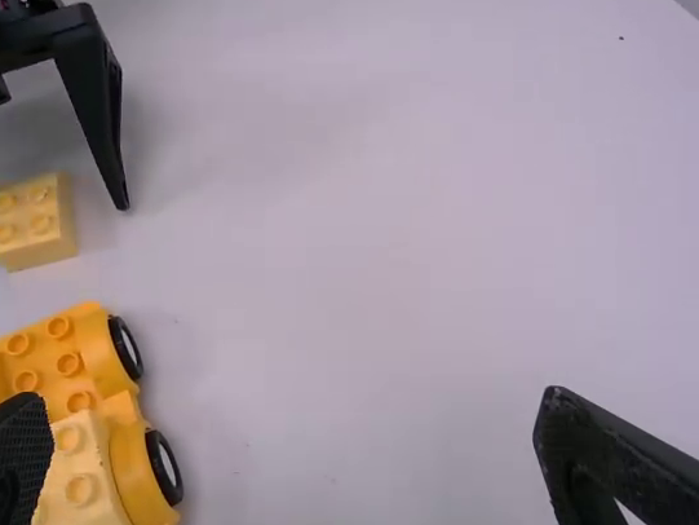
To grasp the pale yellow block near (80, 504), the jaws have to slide left.
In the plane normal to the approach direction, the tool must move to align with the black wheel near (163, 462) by 44 millimeters left and 74 millimeters down.
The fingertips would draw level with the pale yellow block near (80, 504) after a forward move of 31 millimeters.
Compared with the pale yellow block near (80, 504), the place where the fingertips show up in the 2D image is higher.
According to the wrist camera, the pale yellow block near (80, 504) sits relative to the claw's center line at 69 millimeters down.
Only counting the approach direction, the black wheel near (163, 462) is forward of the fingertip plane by 51 millimeters.
